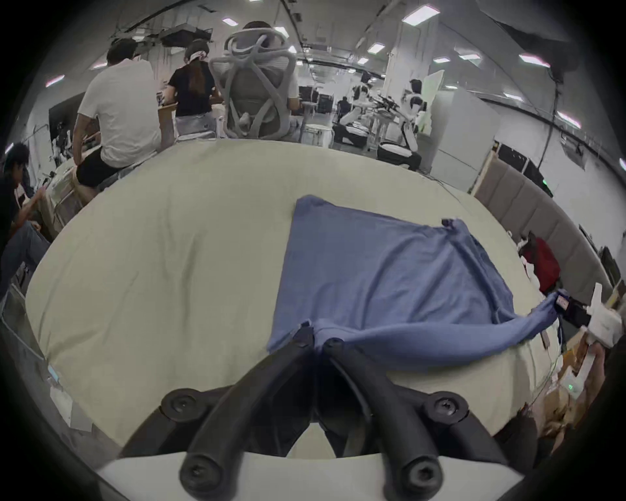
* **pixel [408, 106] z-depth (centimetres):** 191
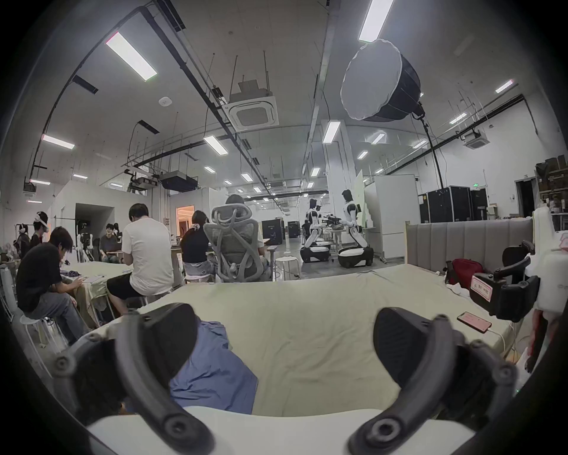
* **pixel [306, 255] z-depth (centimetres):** 396
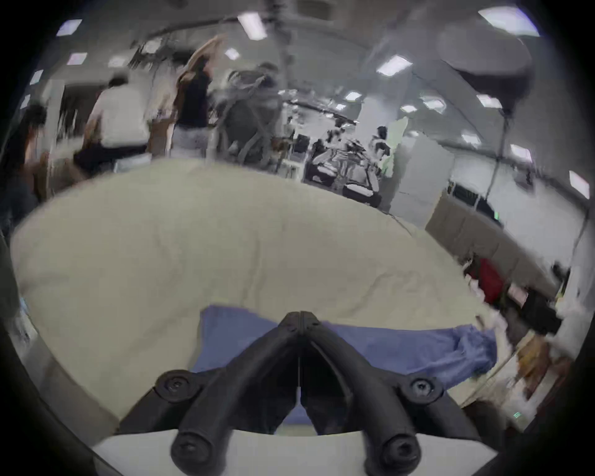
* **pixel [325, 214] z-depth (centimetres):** 67
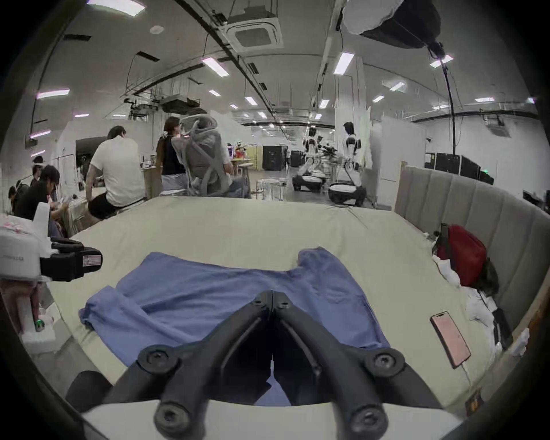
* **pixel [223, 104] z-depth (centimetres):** 615
